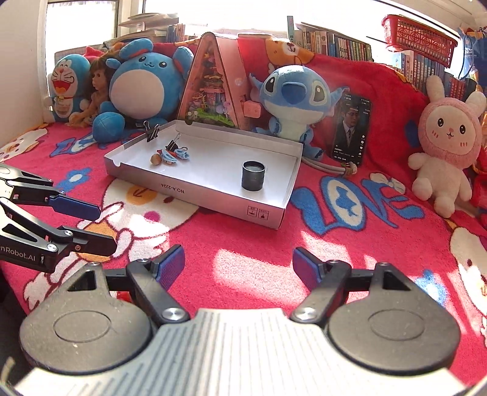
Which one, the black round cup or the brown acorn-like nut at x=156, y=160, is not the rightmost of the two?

the brown acorn-like nut

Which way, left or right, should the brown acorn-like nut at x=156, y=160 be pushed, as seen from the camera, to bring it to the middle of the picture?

right

